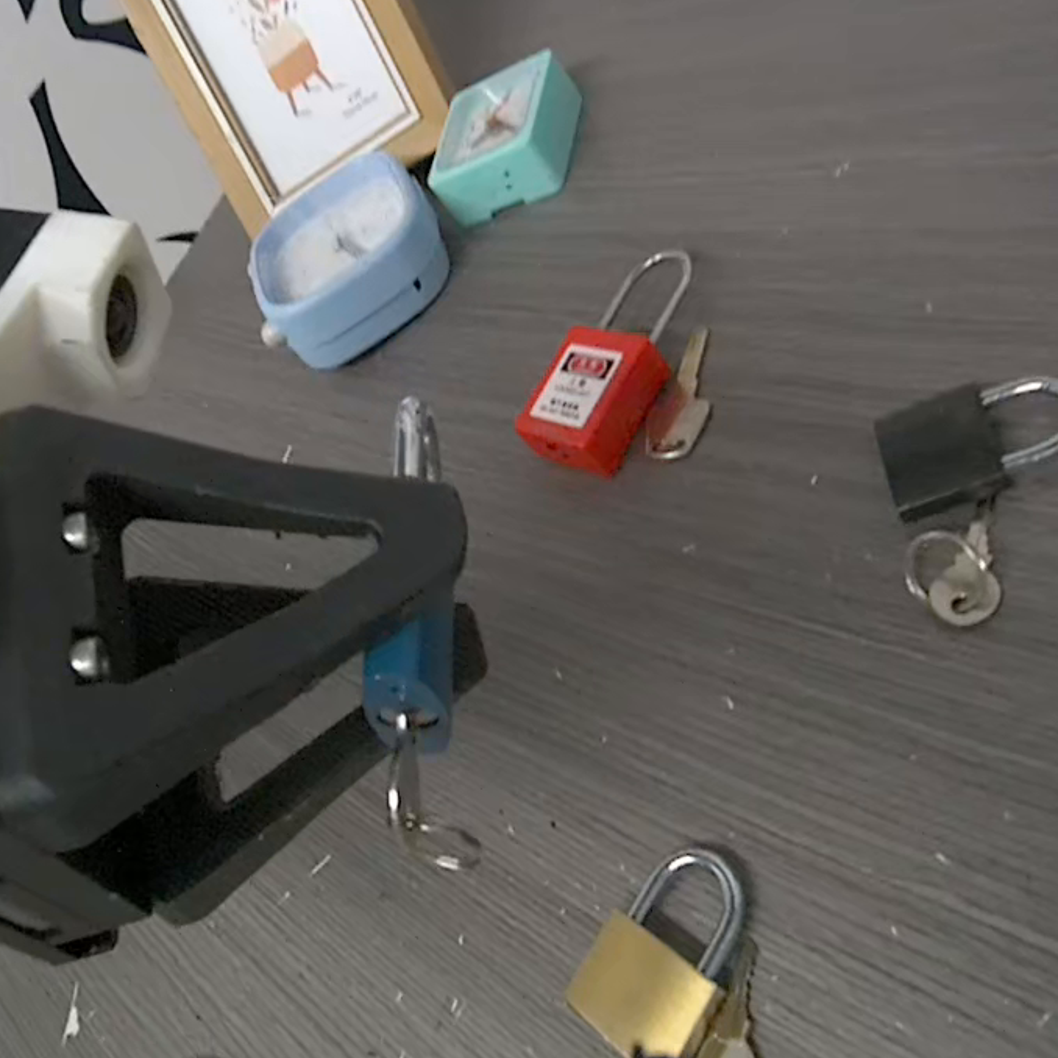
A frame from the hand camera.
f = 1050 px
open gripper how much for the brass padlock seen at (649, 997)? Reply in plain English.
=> The width across the brass padlock seen at (649, 997) works out to 3.3 cm.
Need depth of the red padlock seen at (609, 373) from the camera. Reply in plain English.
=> The red padlock seen at (609, 373) sits 37.1 cm from the camera.
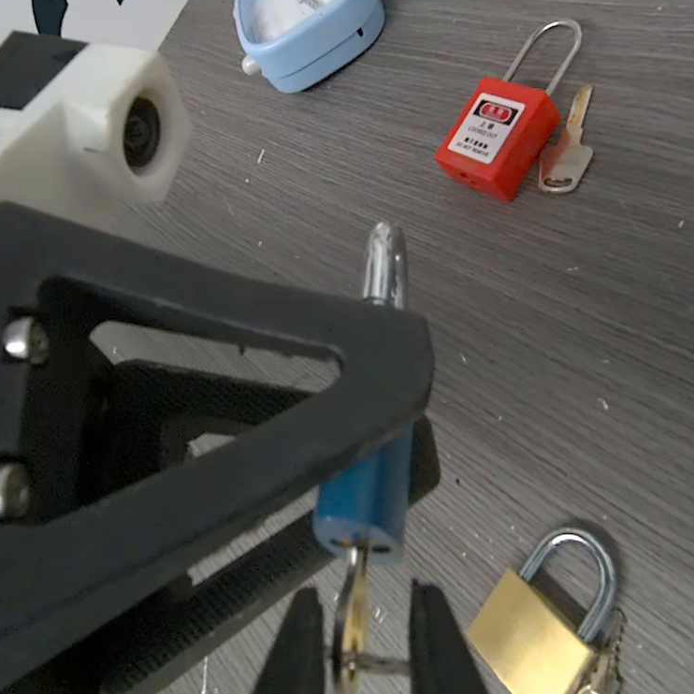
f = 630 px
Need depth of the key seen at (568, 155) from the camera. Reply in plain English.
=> The key seen at (568, 155) sits 27.8 cm from the camera.
